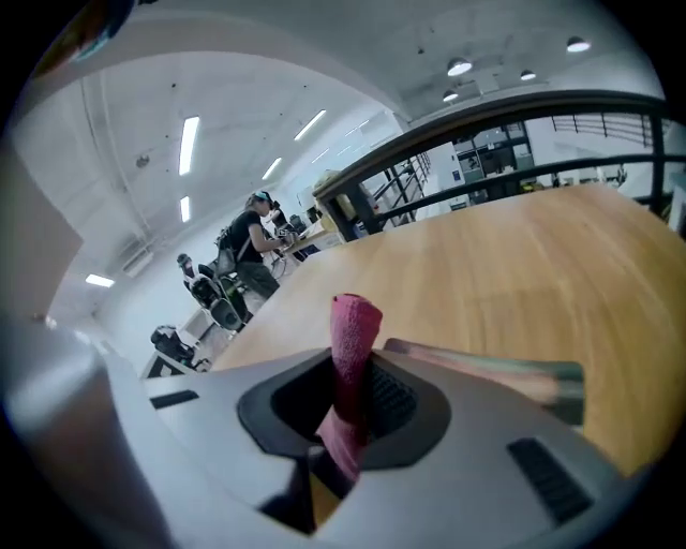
Can you tell how far the spot at pixel (338, 131) is from the camera? (in feet) Round it. around 13 ft
Which of the spot at pixel (388, 164) and the spot at pixel (234, 228) is at the greater distance from the camera? the spot at pixel (234, 228)
What depth would a depth sensor at the camera report for the spot at pixel (234, 146)? (in feet) Round it. around 10 ft
The spot at pixel (228, 216) is how far from the camera? (in feet) Round it. around 15 ft
Estimate how far from the lens the spot at pixel (302, 246) is. (in feet) Round it. around 5 ft
Estimate the distance from the camera to the spot at pixel (247, 243). (in feet) Round it. around 4 ft
In three-dimensional space, how far apart are the spot at pixel (388, 164) and the spot at pixel (247, 243)? (in feet) Round it. around 4 ft
